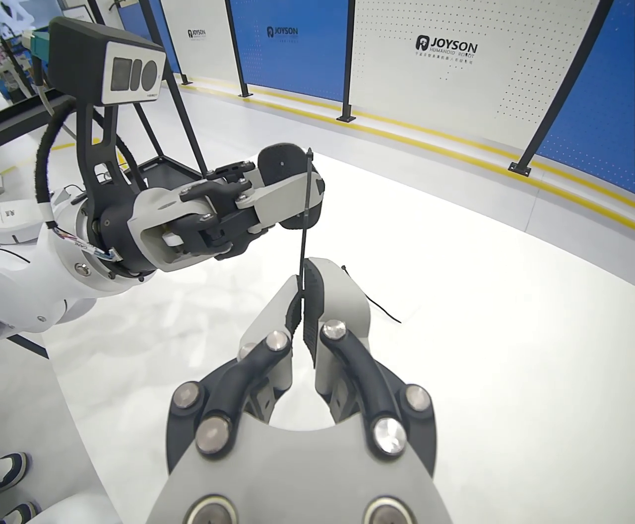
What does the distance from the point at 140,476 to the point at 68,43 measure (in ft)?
1.04

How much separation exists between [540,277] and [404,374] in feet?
0.85

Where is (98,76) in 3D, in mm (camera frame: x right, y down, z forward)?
(-104, -94, 107)

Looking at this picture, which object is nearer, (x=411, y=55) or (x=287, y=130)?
(x=411, y=55)

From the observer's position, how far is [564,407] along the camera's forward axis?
8.62 inches

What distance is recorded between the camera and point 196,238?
14.1 cm

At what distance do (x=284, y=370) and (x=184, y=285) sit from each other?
0.981ft

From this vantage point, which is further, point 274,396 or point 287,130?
point 287,130

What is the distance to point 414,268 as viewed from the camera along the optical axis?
339 mm

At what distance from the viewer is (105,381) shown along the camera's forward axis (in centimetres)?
25.6

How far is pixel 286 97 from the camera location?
2.79m

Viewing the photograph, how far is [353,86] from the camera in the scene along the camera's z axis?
2190mm

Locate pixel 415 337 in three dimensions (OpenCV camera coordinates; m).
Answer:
(0.123, 0.087, 0.276)

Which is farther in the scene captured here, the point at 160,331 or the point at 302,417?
the point at 160,331

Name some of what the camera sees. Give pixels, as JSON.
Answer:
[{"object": "zip tie", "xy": [305, 218]}]

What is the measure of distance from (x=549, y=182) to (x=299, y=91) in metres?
2.50

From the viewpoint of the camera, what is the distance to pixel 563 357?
250mm

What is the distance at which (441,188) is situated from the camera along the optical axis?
1.54 metres
